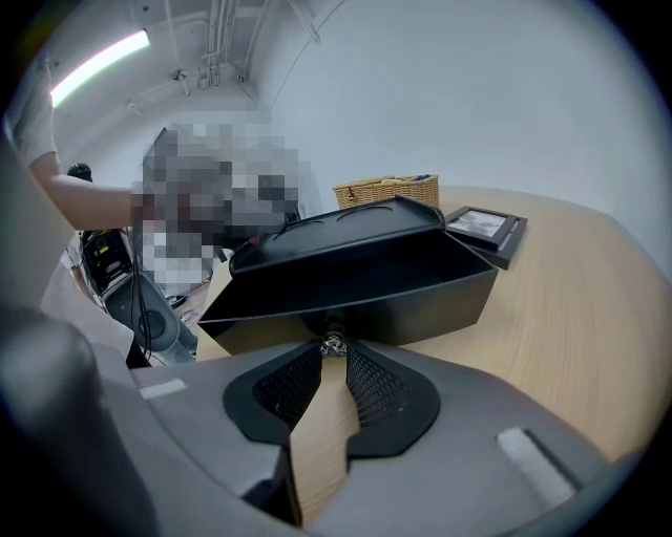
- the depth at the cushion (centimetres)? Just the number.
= No cushion visible.
- Locate a small metal knob with one point.
= (x=333, y=342)
